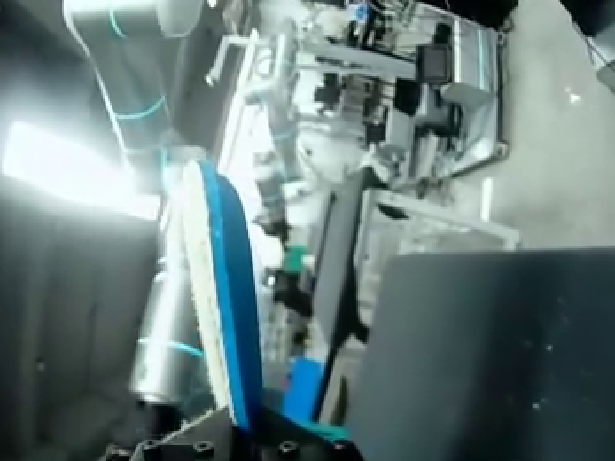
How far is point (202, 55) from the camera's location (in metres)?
4.756

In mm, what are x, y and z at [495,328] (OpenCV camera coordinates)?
(176, 83, 306)

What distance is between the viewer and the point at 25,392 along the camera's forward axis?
239.4 centimetres

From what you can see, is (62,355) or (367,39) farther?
(62,355)

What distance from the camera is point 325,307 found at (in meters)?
1.731

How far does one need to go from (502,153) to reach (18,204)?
10.469 ft

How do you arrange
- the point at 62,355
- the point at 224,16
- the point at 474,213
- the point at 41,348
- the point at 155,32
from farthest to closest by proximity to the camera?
the point at 224,16 > the point at 62,355 > the point at 41,348 > the point at 474,213 > the point at 155,32

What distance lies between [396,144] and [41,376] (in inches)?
157.93

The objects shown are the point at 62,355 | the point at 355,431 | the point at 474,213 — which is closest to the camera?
the point at 355,431

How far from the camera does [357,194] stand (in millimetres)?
1450

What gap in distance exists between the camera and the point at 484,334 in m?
0.323

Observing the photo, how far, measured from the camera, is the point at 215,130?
5047mm

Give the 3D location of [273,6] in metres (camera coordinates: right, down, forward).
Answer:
(-0.373, -3.527, 5.100)

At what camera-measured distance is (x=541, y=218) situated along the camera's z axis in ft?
4.183

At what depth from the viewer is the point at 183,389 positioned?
45.1 cm

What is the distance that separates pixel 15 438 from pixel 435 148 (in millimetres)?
4398

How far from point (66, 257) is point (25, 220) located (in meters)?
0.810

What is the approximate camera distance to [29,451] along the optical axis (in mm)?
2385

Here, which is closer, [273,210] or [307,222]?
[273,210]

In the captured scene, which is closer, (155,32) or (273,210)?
(155,32)

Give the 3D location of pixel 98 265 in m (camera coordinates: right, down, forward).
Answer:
(-2.330, 0.346, 3.720)

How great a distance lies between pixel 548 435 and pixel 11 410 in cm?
372.7

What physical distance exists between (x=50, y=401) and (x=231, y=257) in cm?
427.4
